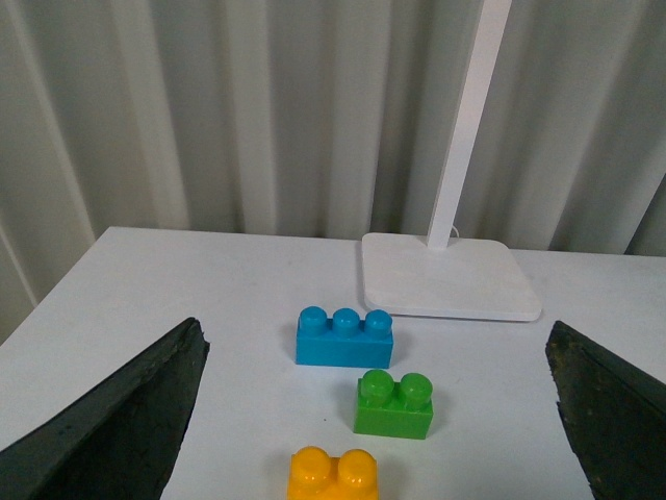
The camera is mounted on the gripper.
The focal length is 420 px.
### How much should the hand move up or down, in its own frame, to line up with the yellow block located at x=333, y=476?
20.9 cm down

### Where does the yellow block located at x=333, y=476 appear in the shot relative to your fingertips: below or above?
below

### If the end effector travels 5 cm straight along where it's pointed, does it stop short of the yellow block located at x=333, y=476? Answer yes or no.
yes

